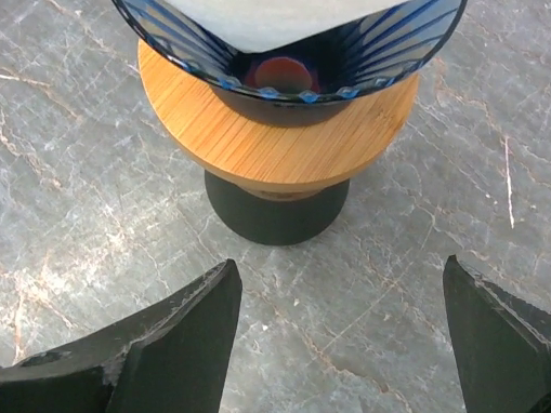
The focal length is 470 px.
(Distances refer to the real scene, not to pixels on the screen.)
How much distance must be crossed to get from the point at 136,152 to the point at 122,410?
254mm

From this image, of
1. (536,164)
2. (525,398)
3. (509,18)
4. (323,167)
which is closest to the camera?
(525,398)

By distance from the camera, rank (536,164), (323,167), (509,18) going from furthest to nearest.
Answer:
(509,18)
(536,164)
(323,167)

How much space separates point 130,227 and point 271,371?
12.1 cm

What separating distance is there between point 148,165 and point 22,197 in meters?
0.074

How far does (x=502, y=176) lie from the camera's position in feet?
1.026

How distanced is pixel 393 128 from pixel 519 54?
246 mm

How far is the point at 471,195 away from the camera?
1.013 feet

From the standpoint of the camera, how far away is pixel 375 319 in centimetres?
28.6

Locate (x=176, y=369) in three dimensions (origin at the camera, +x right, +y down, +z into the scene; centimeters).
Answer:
(-1.9, 3.2, 9.6)

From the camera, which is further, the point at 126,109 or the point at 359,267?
the point at 126,109

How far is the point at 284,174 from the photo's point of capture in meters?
0.158

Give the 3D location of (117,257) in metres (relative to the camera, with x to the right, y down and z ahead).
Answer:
(-0.092, 0.031, 0.294)

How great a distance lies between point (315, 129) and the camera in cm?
16.3

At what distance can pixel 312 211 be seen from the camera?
0.279 metres

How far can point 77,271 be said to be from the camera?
0.957 feet

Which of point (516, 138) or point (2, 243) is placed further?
point (516, 138)

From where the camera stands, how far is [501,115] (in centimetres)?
32.6

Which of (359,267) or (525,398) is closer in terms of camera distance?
(525,398)

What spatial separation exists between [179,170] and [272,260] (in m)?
0.082

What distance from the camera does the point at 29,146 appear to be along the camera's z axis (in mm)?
311

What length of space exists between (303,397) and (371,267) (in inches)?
3.50

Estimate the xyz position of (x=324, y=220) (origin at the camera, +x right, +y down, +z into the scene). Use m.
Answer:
(0.031, 0.008, 0.291)
